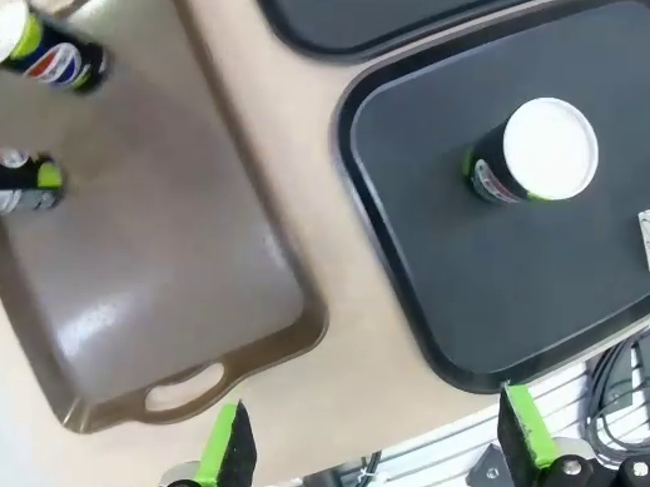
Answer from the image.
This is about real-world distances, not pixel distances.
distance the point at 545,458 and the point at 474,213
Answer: 10.1 inches
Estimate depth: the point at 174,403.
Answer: 14.0 inches
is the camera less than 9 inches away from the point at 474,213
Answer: no
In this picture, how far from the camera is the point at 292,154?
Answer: 13.2 inches
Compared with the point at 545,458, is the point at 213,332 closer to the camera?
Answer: no
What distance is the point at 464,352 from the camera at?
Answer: 13.2 inches
